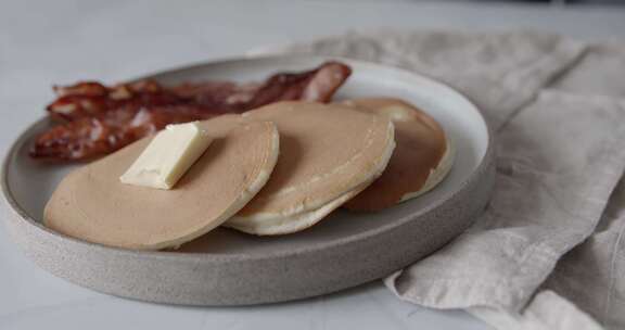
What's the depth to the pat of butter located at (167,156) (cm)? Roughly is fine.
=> 56 cm
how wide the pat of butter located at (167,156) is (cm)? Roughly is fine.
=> 2 cm
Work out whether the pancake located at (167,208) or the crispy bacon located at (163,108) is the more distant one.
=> The crispy bacon
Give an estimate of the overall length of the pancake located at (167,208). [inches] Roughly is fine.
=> 4 in
